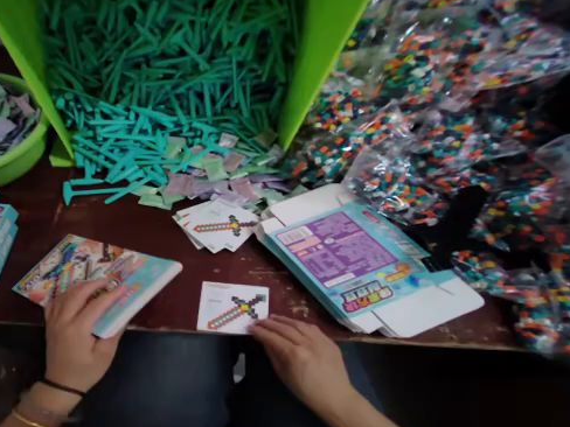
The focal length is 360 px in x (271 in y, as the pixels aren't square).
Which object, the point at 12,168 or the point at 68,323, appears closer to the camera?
the point at 68,323

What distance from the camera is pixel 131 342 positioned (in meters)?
0.422

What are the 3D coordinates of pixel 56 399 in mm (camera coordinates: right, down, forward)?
(-209, 239, 280)

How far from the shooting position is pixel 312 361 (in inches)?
15.76

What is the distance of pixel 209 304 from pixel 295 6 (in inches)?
25.36

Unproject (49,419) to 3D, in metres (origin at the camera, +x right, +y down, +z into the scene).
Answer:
(-0.210, 0.258, 0.267)

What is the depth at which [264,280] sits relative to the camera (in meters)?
0.532

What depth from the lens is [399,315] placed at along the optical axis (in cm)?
50.8

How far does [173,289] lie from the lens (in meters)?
0.487

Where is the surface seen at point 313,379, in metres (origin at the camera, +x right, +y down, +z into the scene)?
(0.030, 0.233, 0.395)

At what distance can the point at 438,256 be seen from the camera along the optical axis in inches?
22.40

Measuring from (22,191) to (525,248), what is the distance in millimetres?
795

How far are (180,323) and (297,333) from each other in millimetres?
149

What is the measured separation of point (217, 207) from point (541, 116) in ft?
1.729

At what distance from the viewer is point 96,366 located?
0.297 meters

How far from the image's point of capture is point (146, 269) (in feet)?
1.241

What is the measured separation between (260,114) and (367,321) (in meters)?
0.505

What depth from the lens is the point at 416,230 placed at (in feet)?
1.937

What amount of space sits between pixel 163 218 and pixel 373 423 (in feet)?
1.399

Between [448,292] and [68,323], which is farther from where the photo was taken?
[448,292]
